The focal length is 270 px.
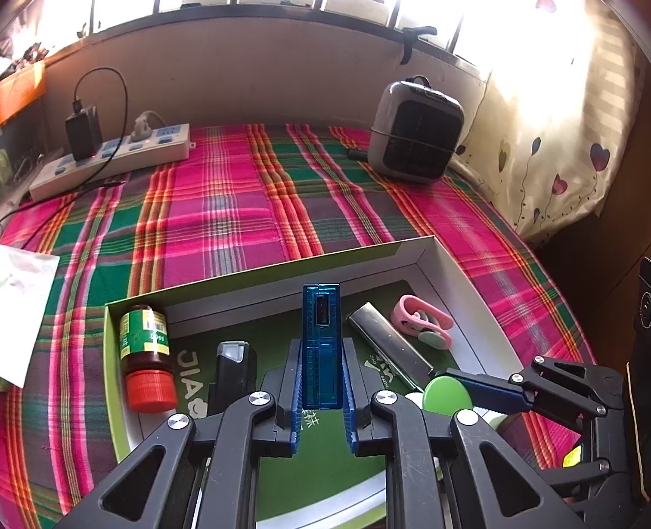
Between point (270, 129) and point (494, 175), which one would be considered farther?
point (494, 175)

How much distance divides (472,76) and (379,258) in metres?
0.547

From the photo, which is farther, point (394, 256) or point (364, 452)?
point (394, 256)

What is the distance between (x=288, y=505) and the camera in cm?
9.4

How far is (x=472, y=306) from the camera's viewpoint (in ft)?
0.595

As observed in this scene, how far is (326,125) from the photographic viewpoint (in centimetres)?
43.5

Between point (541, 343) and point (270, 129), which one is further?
point (270, 129)

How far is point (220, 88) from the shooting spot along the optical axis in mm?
358

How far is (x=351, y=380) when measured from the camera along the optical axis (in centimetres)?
8.7

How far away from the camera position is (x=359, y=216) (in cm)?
26.5

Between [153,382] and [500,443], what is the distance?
0.143 meters

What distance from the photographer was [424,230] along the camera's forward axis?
10.86 inches

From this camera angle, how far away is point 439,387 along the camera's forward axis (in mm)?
113

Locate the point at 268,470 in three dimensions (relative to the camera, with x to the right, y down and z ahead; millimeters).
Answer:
(-29, 108, 106)

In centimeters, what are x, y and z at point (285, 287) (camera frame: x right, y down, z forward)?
(-2.6, 1.5, 16.9)

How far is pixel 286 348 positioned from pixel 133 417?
0.104 meters

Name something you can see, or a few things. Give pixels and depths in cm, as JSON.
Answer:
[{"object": "blue USB adapter", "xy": [322, 342], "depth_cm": 10.3}, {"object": "box", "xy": [443, 260], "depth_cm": 20.2}]

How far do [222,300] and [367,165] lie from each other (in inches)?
11.31
